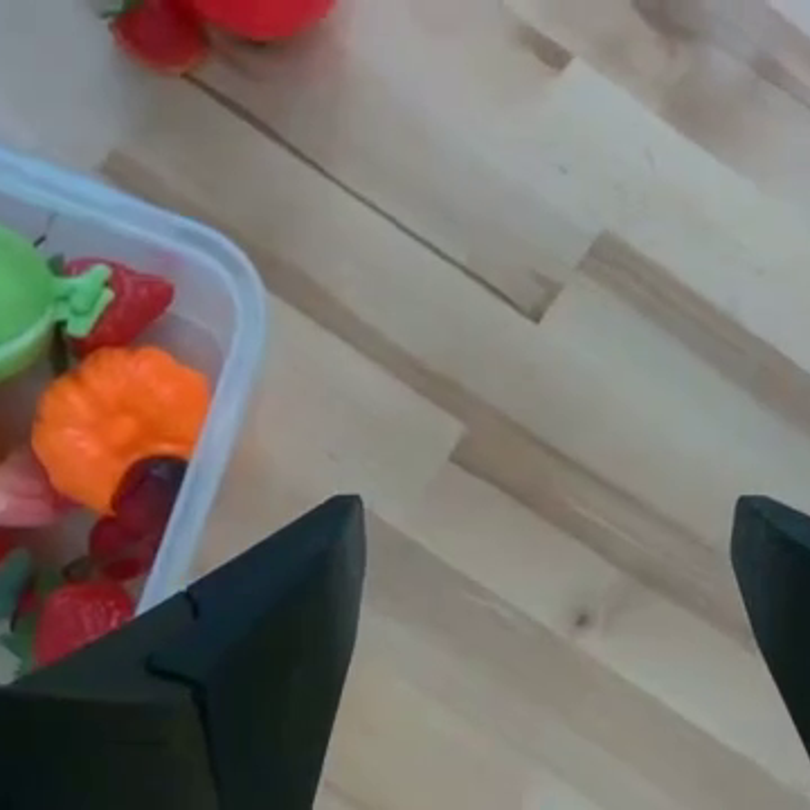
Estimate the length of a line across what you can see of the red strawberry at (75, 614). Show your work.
Real span ≈ 2.9 cm
Opposite edges: (34, 637), (123, 589)
Apparent span = √((123 - 34)² + (637 - 589)²) = 101 px
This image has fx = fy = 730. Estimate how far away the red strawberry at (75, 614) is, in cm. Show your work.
Distance = focal length · real span / apparent span = 730 · 2.9 / 101 = 21.0 cm
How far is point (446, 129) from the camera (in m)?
0.259
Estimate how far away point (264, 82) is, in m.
0.254
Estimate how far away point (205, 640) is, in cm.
6.4
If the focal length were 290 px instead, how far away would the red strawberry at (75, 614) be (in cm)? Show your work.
Distance = focal length · real span / apparent span = 290 · 2.9 / 101 = 8.3 cm
